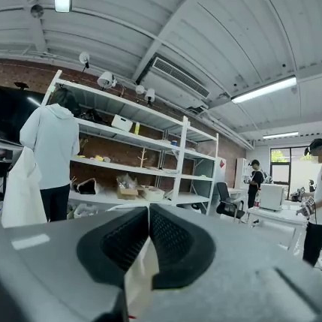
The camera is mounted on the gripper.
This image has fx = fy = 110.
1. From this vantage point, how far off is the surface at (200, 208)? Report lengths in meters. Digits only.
2.25
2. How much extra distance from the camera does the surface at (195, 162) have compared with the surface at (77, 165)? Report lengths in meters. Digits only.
1.21
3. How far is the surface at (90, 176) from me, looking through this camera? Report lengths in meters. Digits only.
1.62
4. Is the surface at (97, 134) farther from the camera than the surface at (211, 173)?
No.
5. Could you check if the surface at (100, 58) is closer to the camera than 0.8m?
No.
